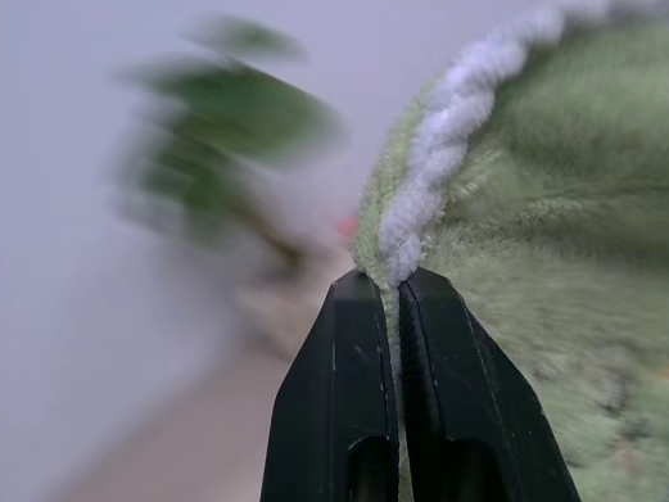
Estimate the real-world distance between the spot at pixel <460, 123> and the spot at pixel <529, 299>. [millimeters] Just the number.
46
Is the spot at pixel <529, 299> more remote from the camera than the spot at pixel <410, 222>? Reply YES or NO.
YES
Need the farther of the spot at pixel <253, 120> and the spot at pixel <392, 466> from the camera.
spot at pixel <253, 120>
